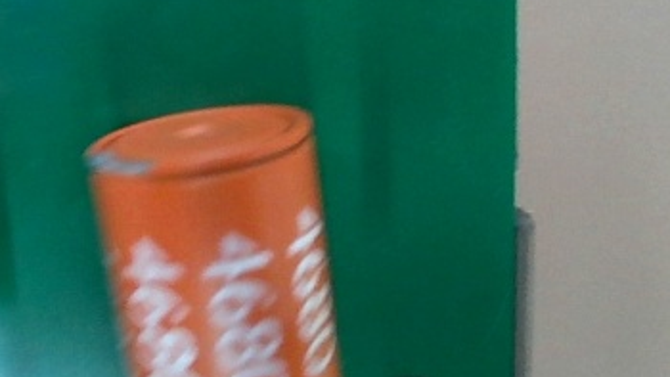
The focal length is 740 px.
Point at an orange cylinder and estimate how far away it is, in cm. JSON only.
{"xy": [205, 194], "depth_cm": 13.6}
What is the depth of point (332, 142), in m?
0.178
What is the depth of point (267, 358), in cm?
14.5
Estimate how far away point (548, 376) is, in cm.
28.8
